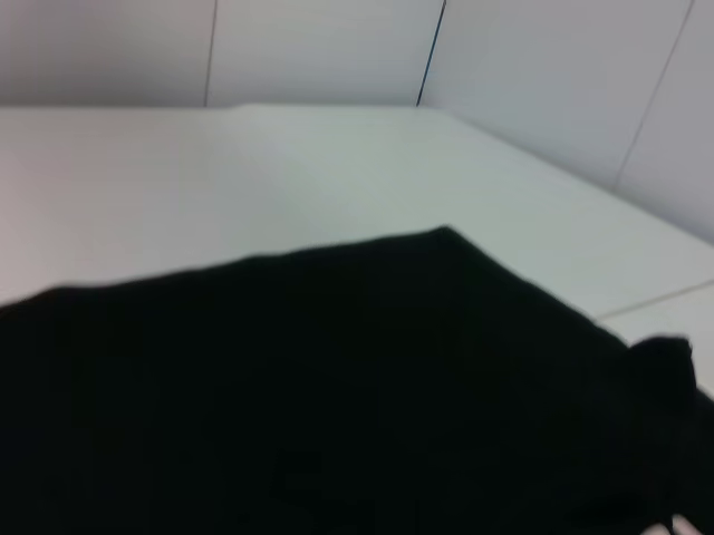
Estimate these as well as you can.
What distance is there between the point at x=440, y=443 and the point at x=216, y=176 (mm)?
397
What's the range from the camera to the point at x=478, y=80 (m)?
1.09
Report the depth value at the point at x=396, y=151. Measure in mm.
899
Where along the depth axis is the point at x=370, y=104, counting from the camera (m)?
1.09
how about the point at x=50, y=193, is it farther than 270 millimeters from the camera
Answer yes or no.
yes
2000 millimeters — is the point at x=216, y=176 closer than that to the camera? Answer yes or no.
yes
